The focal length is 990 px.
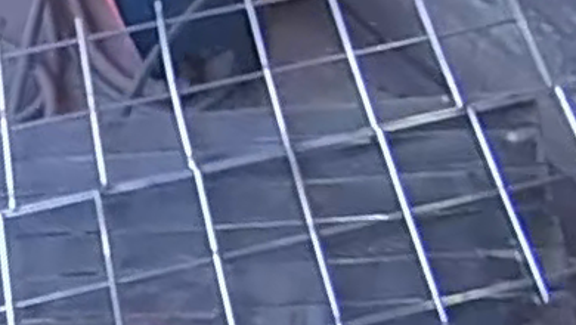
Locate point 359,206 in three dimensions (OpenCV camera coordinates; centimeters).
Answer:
(4.0, 2.5, 55.7)

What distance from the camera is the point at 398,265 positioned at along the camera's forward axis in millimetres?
538

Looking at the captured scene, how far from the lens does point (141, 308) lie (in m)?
0.538

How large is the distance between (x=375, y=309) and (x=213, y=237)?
0.323ft

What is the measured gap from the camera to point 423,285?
20.78 inches

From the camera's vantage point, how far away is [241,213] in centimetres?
56.0

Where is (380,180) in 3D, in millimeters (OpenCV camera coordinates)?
(52, 11, 563)

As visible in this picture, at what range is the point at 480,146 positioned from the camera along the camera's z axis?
573 millimetres

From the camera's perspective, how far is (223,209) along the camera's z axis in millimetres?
560

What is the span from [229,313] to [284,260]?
0.045m

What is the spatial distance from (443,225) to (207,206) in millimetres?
133

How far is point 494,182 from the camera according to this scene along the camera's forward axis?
21.96 inches

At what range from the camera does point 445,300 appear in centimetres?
52.4

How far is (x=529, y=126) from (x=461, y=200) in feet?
0.223

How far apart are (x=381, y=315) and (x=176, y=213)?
0.129m

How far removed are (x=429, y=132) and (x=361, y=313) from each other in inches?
4.70

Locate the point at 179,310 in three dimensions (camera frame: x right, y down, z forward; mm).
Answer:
(-59, 81, 537)

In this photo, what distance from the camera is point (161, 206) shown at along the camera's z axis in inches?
22.06
